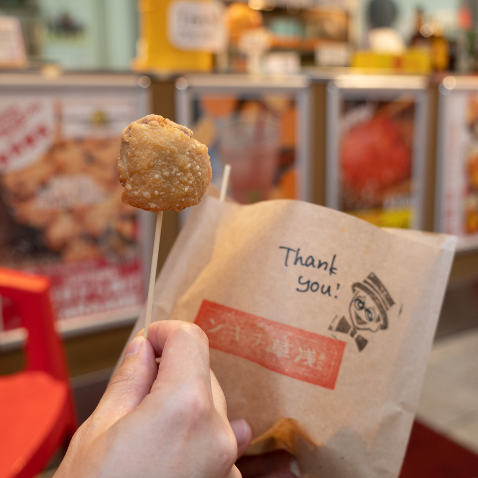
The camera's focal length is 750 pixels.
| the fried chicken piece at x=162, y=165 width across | 1.9 inches |
